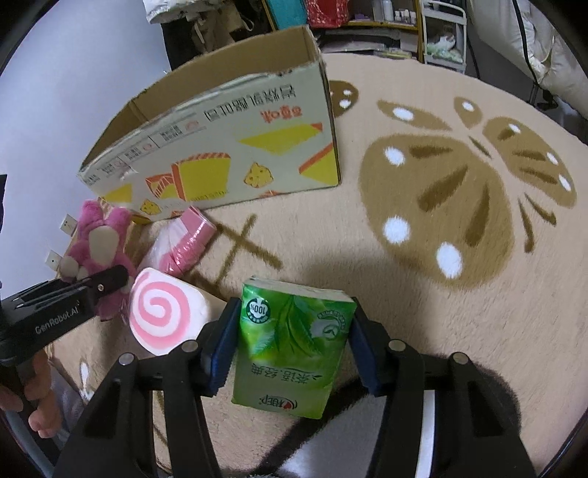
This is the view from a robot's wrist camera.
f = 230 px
Prompt: From point 429,271, how far is point 336,310 in centimeters?
Response: Around 8.9 cm.

Prompt: Please compare point 336,310 and point 429,271 and say which is nearer to the camera.
Response: The nearer one is point 336,310.

Prompt: How far from the camera would you say point 340,274 is in centimeters?
Response: About 15.6 cm.

Prompt: Is it the case that point 195,423 lies farther from the camera than point 165,291?
Response: No

Prompt: Depth to point 443,329, please. Report lengths in centimeters.
Response: Looks like 12.0 cm.

